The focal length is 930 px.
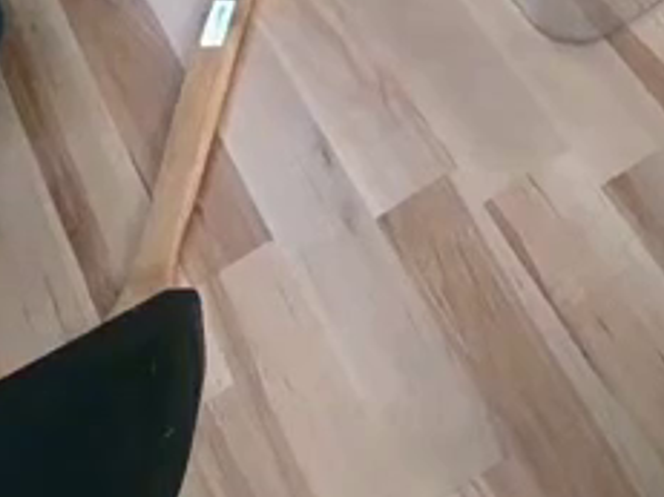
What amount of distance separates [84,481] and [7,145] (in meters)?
0.450

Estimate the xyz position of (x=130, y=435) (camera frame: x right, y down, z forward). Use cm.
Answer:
(-1.8, 1.7, 9.0)

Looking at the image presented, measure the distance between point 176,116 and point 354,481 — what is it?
20.0 centimetres

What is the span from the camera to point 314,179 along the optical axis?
440 mm

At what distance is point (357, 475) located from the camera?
0.389 meters

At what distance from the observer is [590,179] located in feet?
1.310

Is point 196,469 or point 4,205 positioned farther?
point 4,205

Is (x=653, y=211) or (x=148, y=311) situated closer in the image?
(x=148, y=311)

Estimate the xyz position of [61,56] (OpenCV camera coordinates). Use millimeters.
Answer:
(-144, -105, 511)

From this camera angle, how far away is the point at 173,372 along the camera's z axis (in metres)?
0.100

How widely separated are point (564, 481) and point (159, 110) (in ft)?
0.873

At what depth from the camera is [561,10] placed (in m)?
0.430

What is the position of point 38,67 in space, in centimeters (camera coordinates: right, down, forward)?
(-15.6, -9.8, 51.2)

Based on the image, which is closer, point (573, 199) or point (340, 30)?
point (573, 199)

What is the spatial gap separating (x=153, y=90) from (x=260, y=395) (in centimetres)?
17.2

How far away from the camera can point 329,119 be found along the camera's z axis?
0.449m

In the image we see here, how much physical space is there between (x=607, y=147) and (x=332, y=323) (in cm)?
14.4

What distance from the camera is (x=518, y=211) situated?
0.404m

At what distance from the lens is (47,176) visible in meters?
0.486

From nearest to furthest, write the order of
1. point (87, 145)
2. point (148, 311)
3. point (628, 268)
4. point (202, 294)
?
point (148, 311) < point (628, 268) < point (202, 294) < point (87, 145)

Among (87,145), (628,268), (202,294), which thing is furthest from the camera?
(87,145)

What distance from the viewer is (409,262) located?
16.23 inches

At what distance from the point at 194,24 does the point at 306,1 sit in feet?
0.203
